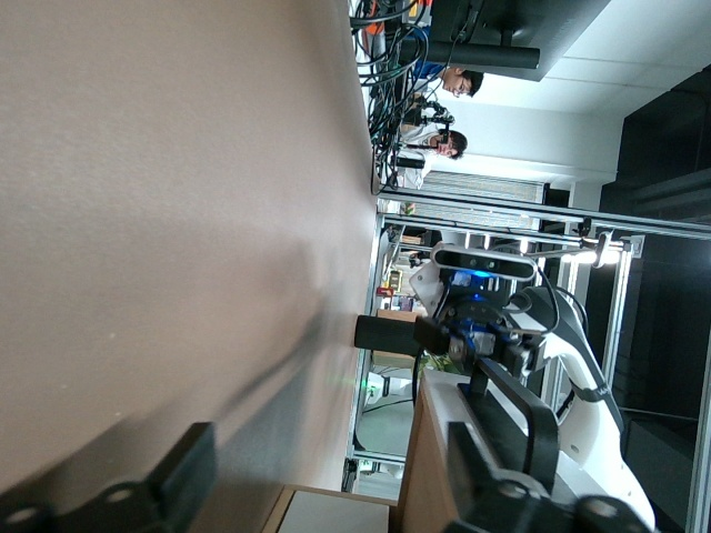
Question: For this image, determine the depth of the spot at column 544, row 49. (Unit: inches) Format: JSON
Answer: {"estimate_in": 36.4}

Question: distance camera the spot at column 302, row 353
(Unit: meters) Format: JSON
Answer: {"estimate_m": 0.469}

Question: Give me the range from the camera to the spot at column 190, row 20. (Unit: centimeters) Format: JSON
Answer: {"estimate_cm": 15.8}

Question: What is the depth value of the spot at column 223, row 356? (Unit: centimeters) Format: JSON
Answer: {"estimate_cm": 23.6}

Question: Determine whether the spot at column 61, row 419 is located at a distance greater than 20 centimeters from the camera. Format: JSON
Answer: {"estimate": false}

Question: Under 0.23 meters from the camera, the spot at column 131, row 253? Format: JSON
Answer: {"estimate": true}

